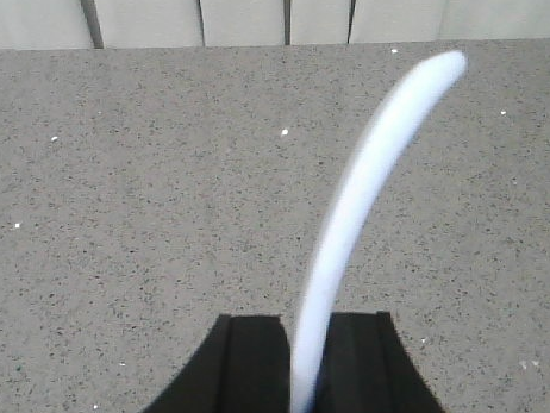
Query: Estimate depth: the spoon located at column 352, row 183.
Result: 3.7 inches
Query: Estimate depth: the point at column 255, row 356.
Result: 3.9 inches
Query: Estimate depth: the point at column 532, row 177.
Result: 18.7 inches
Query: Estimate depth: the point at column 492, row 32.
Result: 23.4 inches
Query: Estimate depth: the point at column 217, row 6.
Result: 21.4 inches
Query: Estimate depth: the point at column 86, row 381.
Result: 14.2 inches
